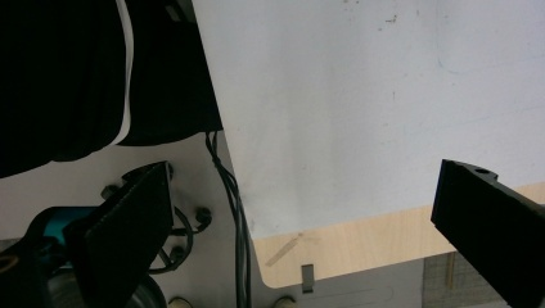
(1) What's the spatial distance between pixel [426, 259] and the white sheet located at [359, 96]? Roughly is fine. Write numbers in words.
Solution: one hundred twenty centimetres
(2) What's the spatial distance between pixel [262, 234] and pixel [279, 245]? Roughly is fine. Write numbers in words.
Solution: five centimetres
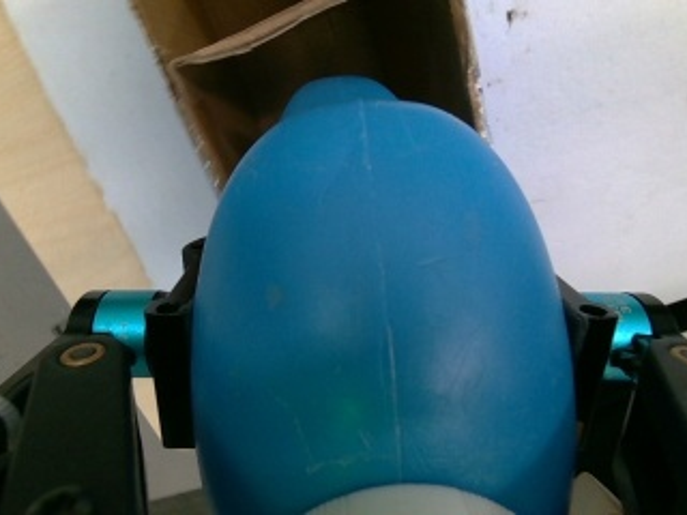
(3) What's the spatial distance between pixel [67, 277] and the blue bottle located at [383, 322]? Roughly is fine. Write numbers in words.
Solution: thirty-seven centimetres
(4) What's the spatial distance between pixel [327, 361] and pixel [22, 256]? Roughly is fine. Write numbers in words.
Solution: one hundred twenty-seven centimetres
